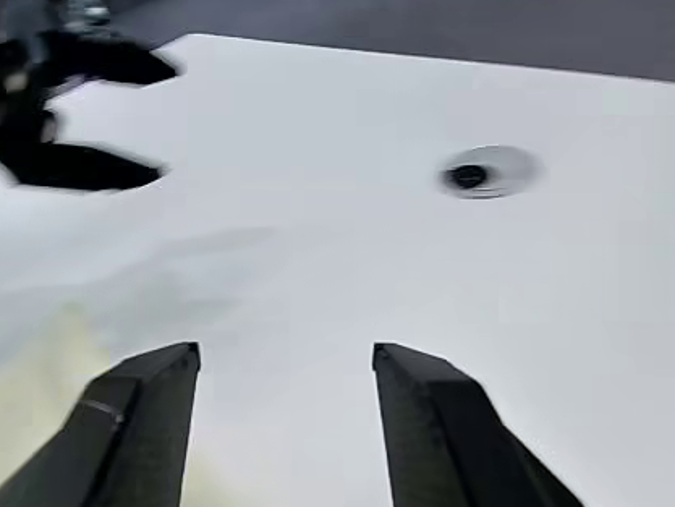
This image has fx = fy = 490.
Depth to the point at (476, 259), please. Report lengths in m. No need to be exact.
about 0.26 metres
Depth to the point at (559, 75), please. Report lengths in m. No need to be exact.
about 0.41 metres
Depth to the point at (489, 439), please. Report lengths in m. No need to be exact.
about 0.06 metres
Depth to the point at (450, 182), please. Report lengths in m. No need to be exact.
about 0.33 metres
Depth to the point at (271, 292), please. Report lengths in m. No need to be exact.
about 0.28 metres
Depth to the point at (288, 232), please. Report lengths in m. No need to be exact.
about 0.32 metres
